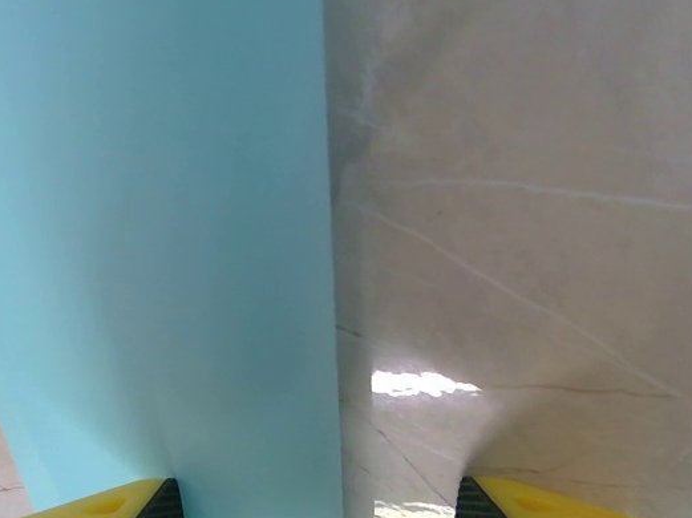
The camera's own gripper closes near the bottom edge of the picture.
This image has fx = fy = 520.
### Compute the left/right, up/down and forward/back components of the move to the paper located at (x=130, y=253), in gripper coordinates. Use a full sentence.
In the end effector's own frame, reaching the paper located at (x=130, y=253) takes a move of 3 cm left, 4 cm up and 2 cm forward.

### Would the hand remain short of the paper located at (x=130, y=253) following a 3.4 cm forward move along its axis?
no

